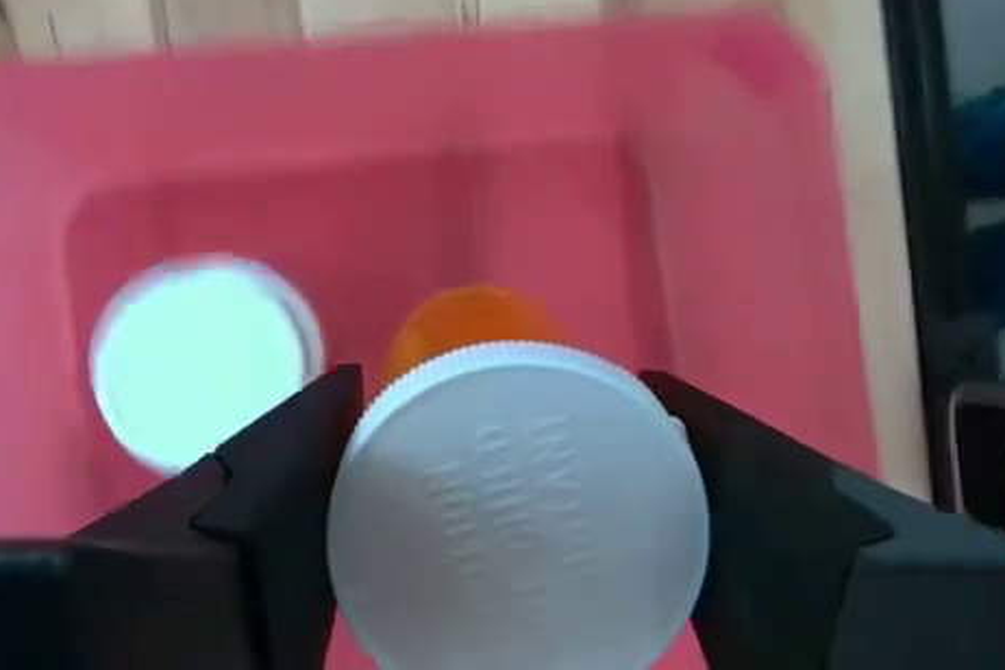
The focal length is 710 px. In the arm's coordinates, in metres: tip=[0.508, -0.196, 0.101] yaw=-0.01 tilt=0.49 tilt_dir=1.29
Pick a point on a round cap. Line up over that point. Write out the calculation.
Round cap: pixel (516, 529)
Spot straight below the gripper: (511, 407)
Offset right in the image ≈ -0.007 m
Offset up in the image ≈ -0.012 m
Image right, in the arm's axes = (cos(yaw), sin(yaw)) = (cos(-0.01), sin(-0.01)) = (1.000, -0.010)
Image up, in the arm's axes = (-sin(yaw), cos(yaw)) = (0.010, 1.000)
Move = offset right * image right + offset up * image up = -0.007 * (1.000, -0.010) + (-0.012) * (0.010, 1.000) = (-0.007, -0.012) m
Goal = tip + move = (0.508, -0.196) + (-0.007, -0.012) = (0.501, -0.208) m
Distance to move = sqrt((-0.007)^2 + (-0.012)^2) = 0.014 m
Lined up already (within 0.02 m)? 0.014 < 0.02, so yes
